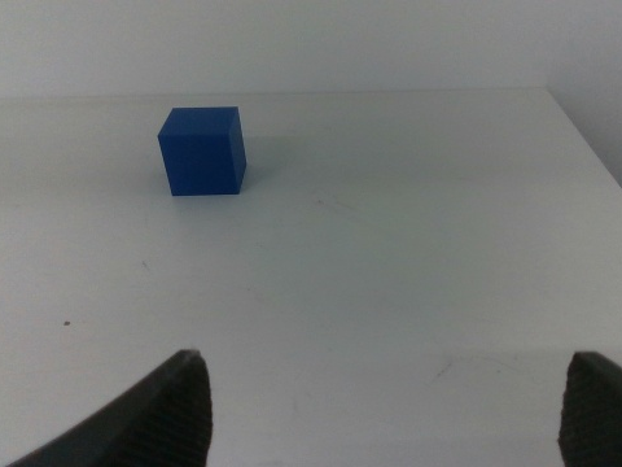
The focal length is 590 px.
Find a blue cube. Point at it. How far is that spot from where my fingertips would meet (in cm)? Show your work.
Where the fingertips would meet: at (390, 388), depth ≈ 11.9 cm
Blue cube: at (200, 135), depth ≈ 42.6 cm
Ahead = object depth − fingertip depth = 42.6 − 11.9 = 30.7 cm
Right of the fingertips ≈ -12.1 cm
Down from the fingertips ≈ -10.1 cm
Total distance = √(ahead² + right² + down²) = √(30.7² + (-12.1)² + (-10.1)²) = 34.5 cm
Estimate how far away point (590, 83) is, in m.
0.635
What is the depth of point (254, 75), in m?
0.622
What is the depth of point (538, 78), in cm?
63.0
